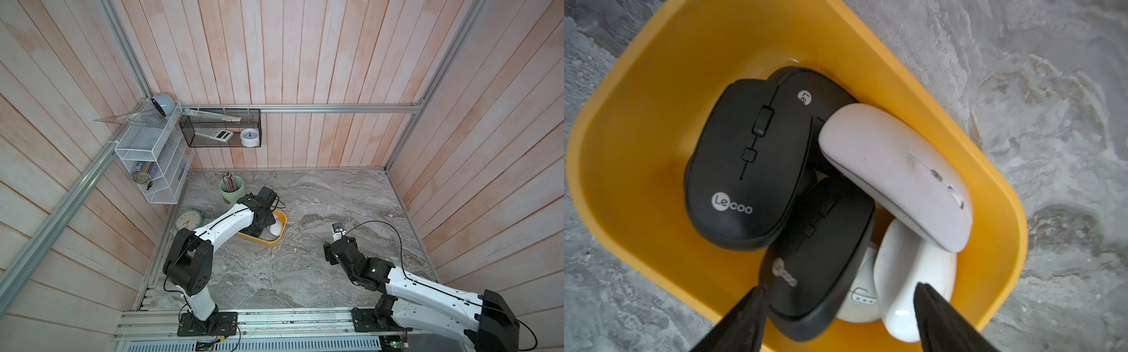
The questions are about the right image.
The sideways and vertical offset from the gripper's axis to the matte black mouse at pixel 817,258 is 13 millimetres left and 1 millimetre up.
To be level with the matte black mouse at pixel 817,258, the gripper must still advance 18 millimetres.
